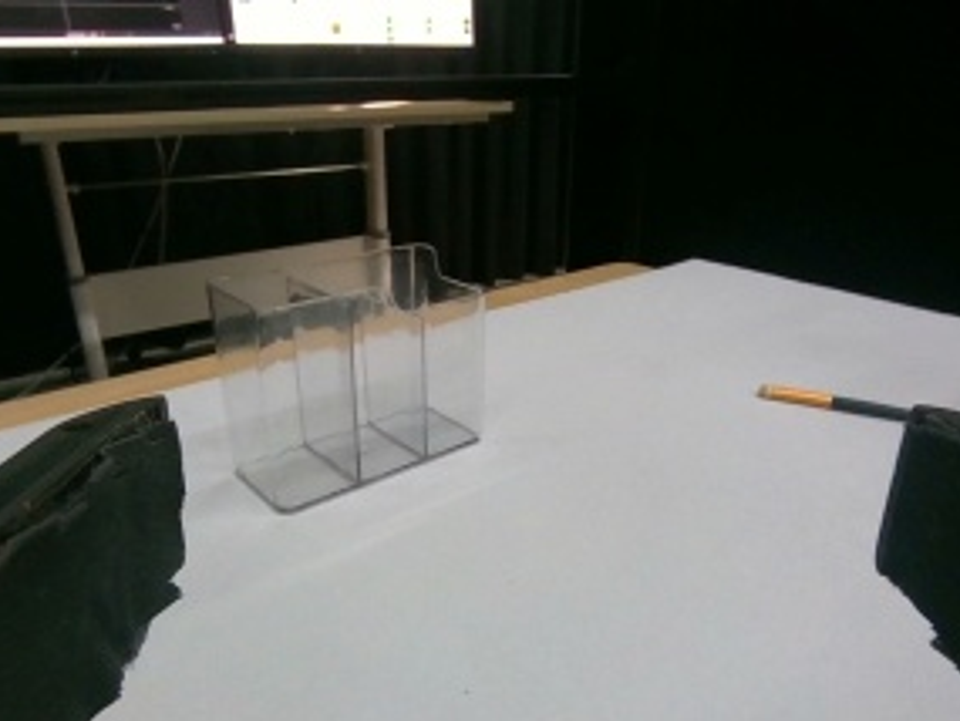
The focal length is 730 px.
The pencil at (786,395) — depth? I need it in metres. 0.465 metres
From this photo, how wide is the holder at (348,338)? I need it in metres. 0.134 metres
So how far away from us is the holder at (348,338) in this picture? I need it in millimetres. 334 millimetres
